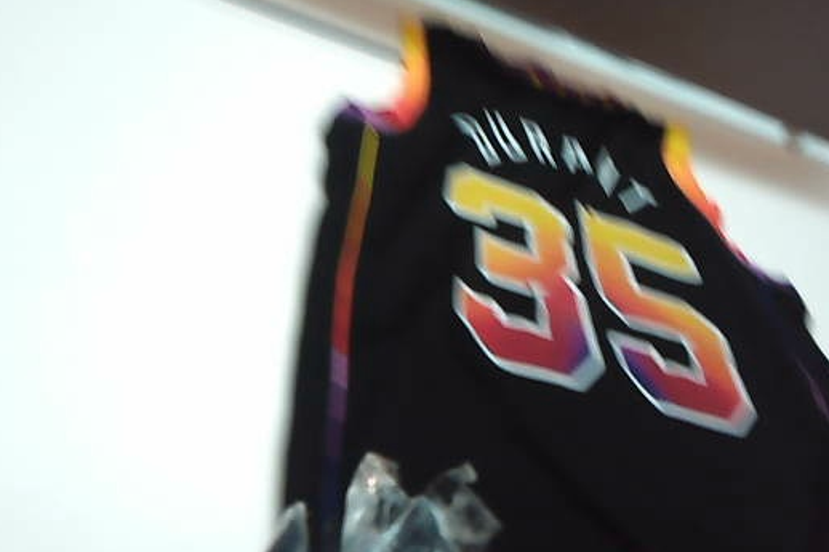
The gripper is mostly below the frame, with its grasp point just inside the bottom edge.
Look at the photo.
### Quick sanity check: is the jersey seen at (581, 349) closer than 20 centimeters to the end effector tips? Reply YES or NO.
NO

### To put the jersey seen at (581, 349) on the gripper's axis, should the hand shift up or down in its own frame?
down

